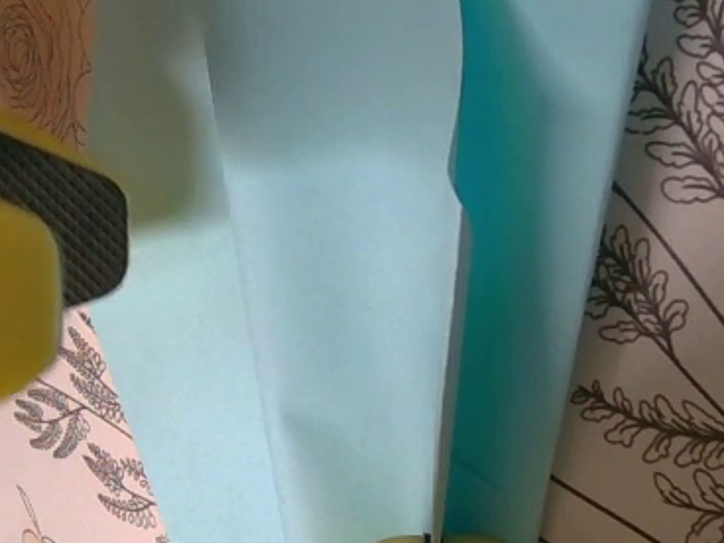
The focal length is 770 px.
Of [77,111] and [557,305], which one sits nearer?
[557,305]

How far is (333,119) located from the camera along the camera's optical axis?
3.71 inches

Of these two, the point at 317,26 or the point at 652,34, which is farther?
the point at 317,26

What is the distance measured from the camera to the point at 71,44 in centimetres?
13.4

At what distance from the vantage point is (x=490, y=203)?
0.270 ft

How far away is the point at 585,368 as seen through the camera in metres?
0.079

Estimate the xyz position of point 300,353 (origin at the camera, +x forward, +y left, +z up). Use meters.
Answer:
(0.104, 0.008, -0.011)

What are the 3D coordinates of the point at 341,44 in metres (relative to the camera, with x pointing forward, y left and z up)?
(0.092, 0.002, 0.027)

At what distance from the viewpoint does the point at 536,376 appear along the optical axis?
3.20 inches

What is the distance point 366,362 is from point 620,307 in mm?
34

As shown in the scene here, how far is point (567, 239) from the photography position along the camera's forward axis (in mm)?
77

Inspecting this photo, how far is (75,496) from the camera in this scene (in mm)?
156

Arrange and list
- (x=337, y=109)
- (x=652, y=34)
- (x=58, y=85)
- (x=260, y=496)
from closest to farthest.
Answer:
(x=652, y=34) → (x=337, y=109) → (x=260, y=496) → (x=58, y=85)

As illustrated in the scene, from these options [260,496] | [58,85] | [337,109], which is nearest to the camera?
[337,109]

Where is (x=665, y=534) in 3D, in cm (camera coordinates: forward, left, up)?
(7.5, -3.1, -2.7)

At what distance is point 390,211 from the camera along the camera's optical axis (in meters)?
0.091

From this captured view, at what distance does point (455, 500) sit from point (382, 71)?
0.051m

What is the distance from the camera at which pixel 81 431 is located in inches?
5.92

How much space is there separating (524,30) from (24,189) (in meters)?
0.067

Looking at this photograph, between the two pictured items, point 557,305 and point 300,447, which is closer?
point 557,305

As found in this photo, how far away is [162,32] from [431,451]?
73mm

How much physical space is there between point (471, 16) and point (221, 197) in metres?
0.048

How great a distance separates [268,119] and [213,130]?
0.014m
